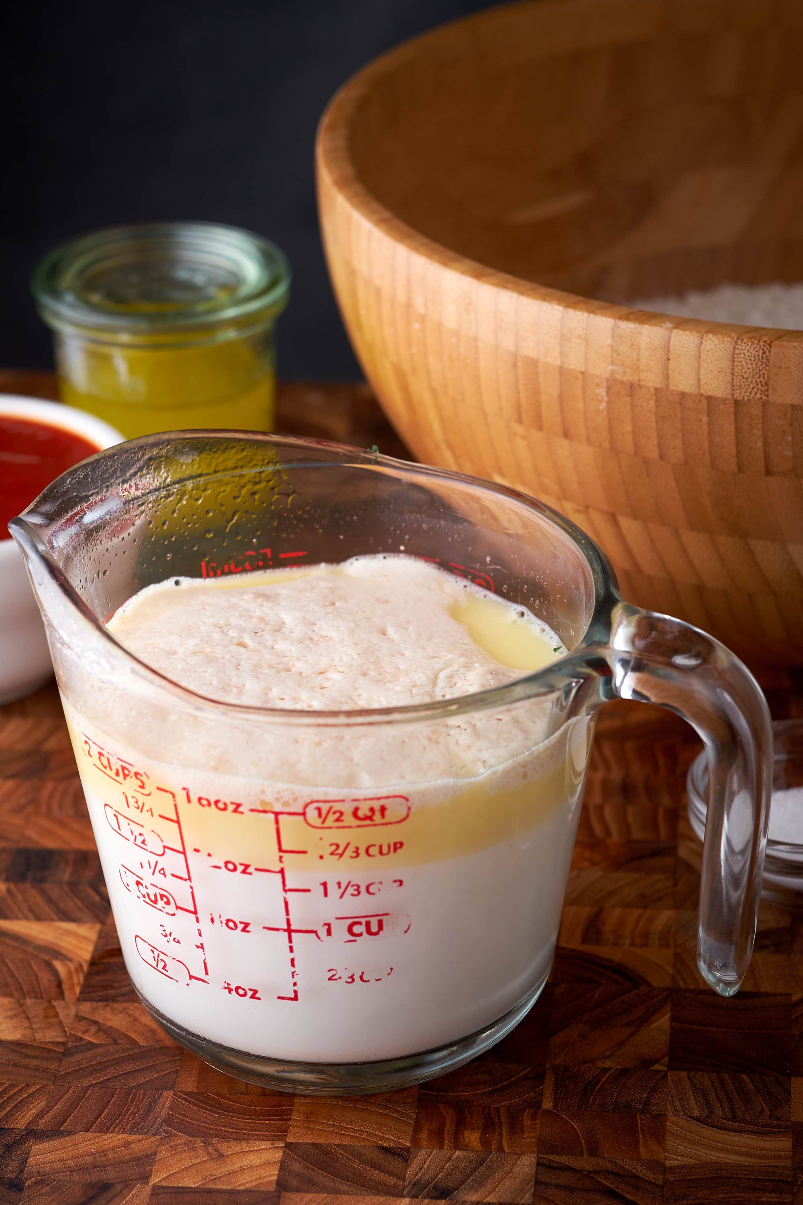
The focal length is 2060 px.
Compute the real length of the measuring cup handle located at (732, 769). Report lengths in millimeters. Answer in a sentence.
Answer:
The actual length of the measuring cup handle located at (732, 769) is close to 73 millimeters.
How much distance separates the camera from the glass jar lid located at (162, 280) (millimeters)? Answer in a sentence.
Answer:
The distance from the camera to the glass jar lid located at (162, 280) is 665 millimeters.
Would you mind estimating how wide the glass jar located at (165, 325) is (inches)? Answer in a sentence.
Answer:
The glass jar located at (165, 325) is approximately 2.9 inches in width.
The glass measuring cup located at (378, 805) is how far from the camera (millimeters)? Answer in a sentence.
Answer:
Measured from the camera, the glass measuring cup located at (378, 805) is 394 millimeters away.
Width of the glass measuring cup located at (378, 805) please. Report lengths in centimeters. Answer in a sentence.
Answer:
From the image, the width of the glass measuring cup located at (378, 805) is estimated at 13.0 centimeters.
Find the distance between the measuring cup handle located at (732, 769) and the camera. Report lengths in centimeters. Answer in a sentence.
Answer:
Looking through the camera, the measuring cup handle located at (732, 769) is about 40.6 centimeters away.
